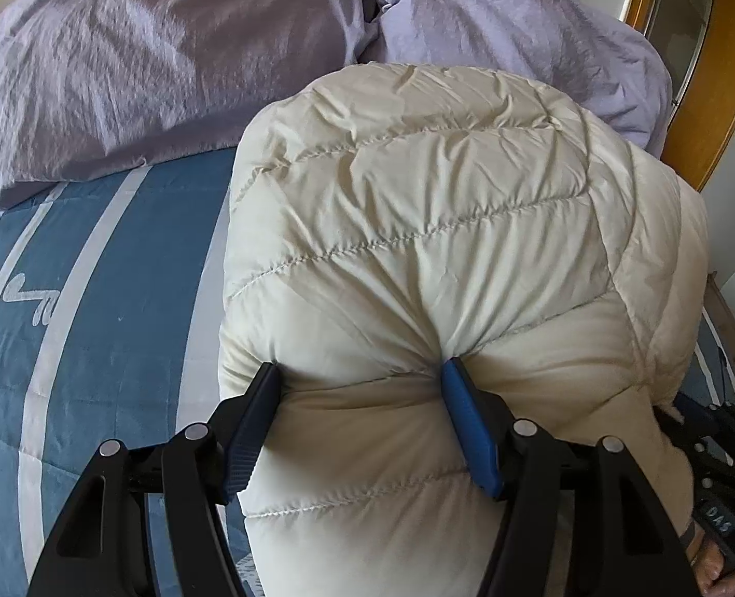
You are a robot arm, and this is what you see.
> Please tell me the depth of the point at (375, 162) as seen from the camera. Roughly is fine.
Approximately 11 centimeters.
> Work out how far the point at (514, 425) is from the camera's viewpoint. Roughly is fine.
Approximately 7 centimeters.
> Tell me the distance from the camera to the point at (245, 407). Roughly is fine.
Approximately 8 centimeters.
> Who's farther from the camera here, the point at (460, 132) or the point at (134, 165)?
The point at (134, 165).
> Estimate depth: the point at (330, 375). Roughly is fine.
Approximately 10 centimeters.
